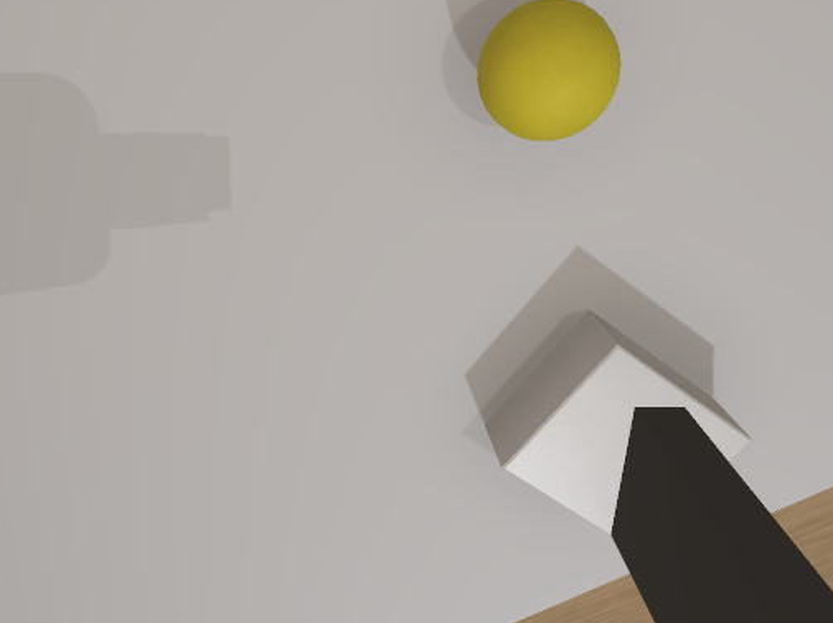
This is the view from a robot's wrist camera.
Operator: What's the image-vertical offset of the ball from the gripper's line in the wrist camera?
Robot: up: 3.4 centimetres
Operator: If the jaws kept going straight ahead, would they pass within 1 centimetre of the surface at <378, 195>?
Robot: no
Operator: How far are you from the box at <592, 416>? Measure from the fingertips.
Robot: 21.0 centimetres
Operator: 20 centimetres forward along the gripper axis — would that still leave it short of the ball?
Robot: no
